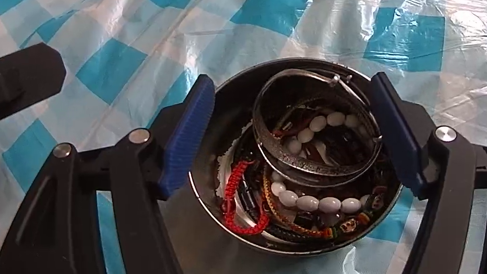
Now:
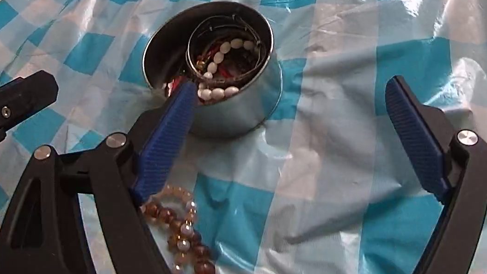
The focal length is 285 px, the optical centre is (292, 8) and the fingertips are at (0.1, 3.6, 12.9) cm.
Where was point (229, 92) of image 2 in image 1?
[327, 205]
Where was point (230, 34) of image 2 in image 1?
[325, 99]
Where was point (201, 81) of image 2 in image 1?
[278, 170]
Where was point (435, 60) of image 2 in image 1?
out of view
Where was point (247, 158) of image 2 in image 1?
out of view
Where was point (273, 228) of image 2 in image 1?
out of view
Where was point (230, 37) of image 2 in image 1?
[326, 107]
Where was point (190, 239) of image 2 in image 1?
out of view
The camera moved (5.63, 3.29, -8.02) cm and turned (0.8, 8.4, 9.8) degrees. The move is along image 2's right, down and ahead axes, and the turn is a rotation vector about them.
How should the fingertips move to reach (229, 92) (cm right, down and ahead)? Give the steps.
Same point in image 1: (327, 205)
Lens distortion: too large to triangulate
Depth by eye ≈ 18.2 cm
Right of the camera ≈ -4.2 cm
Down from the camera ≈ 5.6 cm
Offset = (right, down, depth) − fingertips = (-4.2, 5.6, 18.2) − (0.1, 3.6, 12.9) = (-4.3, 2.0, 5.3) cm
Would closing now pinch that exact spot? no
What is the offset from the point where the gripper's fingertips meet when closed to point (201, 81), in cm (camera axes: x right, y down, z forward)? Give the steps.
Same point in image 1: (278, 170)
Lens distortion: too large to triangulate
Depth by eye ≈ 19.6 cm
Right of the camera ≈ -6.6 cm
Down from the camera ≈ 5.3 cm
Offset = (right, down, depth) − fingertips = (-6.6, 5.3, 19.6) − (0.1, 3.6, 12.9) = (-6.7, 1.7, 6.7) cm
Would closing now pinch that exact spot? no
